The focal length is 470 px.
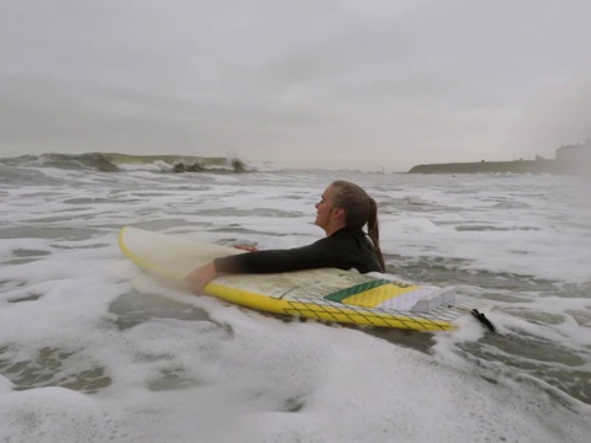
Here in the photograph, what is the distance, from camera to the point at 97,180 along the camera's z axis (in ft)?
62.0

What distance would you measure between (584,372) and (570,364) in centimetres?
8

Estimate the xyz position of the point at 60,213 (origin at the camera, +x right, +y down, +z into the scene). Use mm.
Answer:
(-4085, -140, 8600)

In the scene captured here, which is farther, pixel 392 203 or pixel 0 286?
pixel 392 203

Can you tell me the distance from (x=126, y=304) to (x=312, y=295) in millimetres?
1271

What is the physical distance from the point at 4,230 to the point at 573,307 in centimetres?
653

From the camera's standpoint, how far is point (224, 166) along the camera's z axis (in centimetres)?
4415

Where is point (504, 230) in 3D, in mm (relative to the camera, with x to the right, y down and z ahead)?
(3220, 143, 7009)

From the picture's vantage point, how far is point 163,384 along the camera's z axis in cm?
206

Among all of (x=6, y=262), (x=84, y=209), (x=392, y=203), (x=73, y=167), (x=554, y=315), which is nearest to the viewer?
(x=554, y=315)

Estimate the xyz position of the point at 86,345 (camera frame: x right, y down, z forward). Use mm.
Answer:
(-1075, 642, 2533)

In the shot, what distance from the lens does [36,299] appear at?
3.38 metres

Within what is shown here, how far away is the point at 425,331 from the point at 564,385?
734mm

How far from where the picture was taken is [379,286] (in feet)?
9.99

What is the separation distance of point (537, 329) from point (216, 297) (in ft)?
6.73

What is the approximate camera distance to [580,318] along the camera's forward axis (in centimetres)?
295

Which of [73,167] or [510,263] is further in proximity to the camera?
[73,167]

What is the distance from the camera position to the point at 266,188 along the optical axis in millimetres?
17284

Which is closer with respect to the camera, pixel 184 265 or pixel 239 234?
pixel 184 265

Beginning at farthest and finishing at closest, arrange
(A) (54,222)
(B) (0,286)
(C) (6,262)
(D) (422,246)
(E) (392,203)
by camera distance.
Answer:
(E) (392,203)
(A) (54,222)
(D) (422,246)
(C) (6,262)
(B) (0,286)

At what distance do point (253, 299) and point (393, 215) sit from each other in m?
6.50

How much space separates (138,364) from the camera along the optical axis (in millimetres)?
2261

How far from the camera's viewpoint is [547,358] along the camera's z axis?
226 cm
